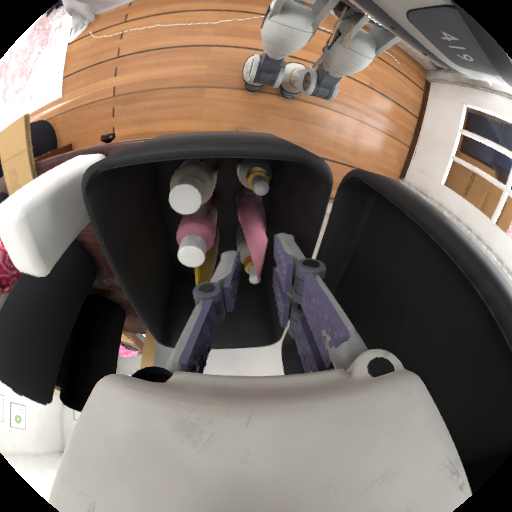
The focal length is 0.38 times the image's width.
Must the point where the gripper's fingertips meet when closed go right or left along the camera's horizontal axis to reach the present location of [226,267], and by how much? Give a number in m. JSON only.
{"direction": "left", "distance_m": 0.019}

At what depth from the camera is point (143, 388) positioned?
30 millimetres

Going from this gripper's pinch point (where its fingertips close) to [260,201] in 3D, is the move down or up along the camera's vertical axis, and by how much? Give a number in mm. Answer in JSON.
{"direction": "up", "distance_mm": 72}

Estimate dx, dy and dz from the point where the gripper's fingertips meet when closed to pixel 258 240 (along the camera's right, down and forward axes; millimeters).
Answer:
(1, -24, 23)

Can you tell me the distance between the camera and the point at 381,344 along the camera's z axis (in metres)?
0.090

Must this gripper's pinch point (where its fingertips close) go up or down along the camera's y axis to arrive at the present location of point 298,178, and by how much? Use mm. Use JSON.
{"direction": "up", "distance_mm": 75}

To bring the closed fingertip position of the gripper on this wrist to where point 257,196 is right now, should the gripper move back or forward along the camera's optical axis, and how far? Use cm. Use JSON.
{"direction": "forward", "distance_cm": 8.8}

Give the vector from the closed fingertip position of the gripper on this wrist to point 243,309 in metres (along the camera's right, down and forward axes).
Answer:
(-0.019, 0.067, 0.147)

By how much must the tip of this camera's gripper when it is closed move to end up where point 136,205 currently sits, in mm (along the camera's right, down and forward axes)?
(-117, -61, 30)

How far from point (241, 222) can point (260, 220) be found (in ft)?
0.135

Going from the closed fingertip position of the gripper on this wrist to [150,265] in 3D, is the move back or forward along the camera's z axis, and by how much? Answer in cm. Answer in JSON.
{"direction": "forward", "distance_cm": 7.0}

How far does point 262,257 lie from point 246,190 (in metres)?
0.113

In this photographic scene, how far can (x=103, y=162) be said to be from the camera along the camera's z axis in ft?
0.250

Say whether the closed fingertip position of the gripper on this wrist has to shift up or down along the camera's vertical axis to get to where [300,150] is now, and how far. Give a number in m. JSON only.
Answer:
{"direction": "up", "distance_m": 0.070}

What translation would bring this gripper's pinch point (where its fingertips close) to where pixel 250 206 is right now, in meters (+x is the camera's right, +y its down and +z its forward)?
(-0.006, -0.061, 0.059)

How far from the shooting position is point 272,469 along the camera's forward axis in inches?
0.66

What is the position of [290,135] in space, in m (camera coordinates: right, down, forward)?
(0.173, -0.604, 0.836)

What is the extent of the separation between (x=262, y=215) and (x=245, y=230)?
0.072 ft

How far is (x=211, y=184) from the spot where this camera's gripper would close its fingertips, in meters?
0.075

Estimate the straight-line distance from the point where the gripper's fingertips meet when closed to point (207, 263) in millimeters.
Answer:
89
